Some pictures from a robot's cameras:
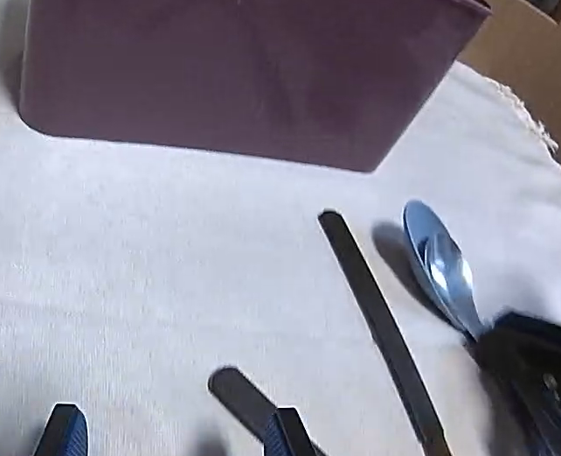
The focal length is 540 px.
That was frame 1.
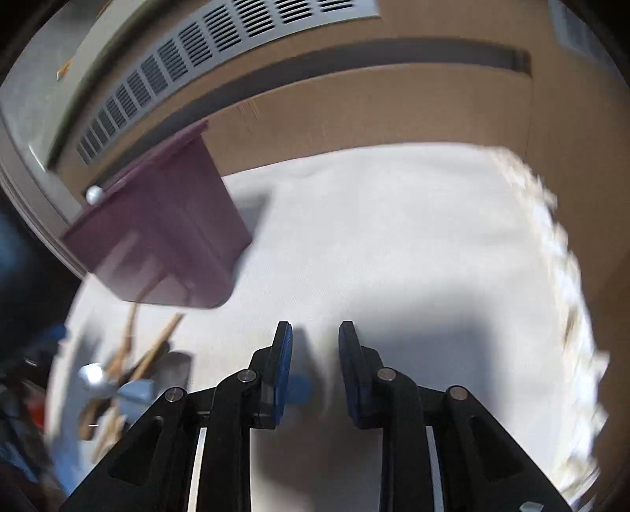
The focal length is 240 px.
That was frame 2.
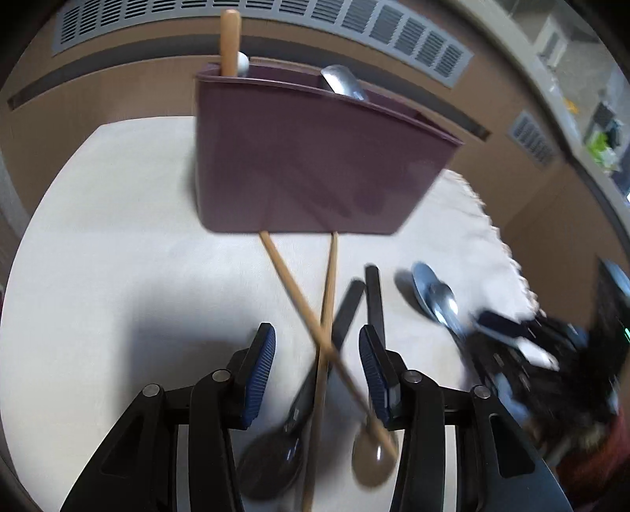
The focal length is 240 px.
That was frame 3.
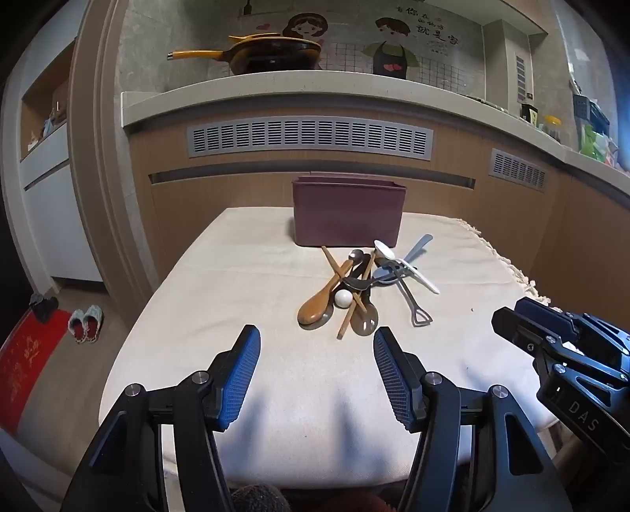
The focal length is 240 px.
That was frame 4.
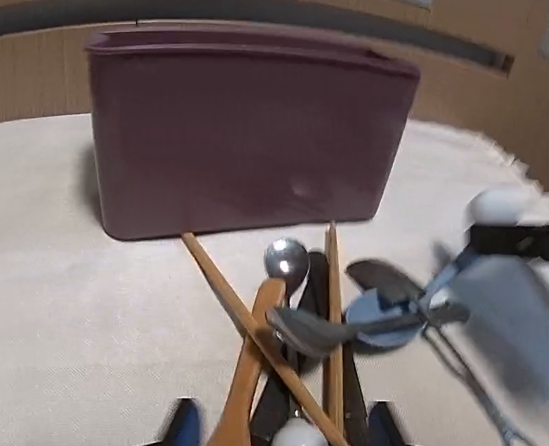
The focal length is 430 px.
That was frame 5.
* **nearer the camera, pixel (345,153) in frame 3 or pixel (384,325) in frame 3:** Pixel (345,153) in frame 3.
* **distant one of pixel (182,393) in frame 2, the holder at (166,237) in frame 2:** The holder at (166,237) in frame 2.
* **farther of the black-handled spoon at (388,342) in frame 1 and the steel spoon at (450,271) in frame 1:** The steel spoon.
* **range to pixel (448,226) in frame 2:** 6 inches.
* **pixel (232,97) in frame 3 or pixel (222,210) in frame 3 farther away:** Pixel (222,210) in frame 3.
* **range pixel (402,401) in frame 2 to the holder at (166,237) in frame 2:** 5 inches.
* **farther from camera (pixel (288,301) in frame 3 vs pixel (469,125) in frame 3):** Pixel (469,125) in frame 3.
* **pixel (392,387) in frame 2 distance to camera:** 3 inches.
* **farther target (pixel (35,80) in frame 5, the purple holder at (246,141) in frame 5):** Pixel (35,80) in frame 5.
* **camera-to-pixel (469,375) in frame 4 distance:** 8 inches.
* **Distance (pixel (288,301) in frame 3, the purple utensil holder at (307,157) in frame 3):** 3 inches.
